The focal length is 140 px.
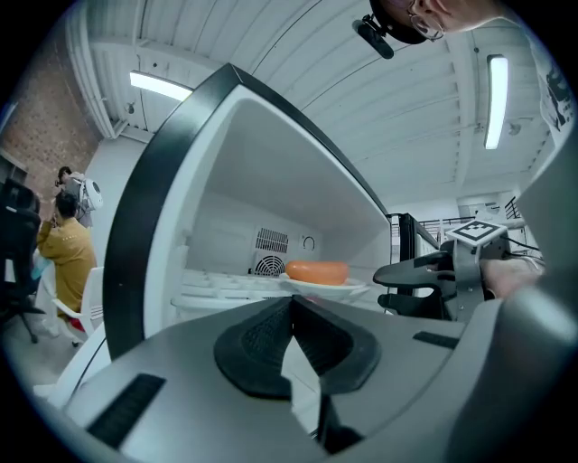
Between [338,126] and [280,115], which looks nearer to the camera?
[280,115]

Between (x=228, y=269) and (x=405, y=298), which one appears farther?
(x=228, y=269)

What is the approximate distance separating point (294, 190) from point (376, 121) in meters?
2.056

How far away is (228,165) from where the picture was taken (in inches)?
6.09

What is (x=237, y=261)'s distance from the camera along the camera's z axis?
0.262 m

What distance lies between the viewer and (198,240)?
21.8 centimetres

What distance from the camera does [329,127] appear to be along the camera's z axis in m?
1.603

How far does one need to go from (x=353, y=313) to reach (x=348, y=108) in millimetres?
2039

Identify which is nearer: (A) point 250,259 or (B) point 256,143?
(B) point 256,143

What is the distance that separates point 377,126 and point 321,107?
79.6 cm

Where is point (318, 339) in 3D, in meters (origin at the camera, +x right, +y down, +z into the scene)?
(0.018, 0.070, 0.073)

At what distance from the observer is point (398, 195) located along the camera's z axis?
277.1 centimetres

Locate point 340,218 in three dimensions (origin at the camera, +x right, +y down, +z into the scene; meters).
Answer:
(0.111, -0.026, 0.291)

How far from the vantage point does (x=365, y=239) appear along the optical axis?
32.0cm

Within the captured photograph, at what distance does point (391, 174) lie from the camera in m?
2.169

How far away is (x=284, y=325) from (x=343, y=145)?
2.403 meters

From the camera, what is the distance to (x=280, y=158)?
140 millimetres
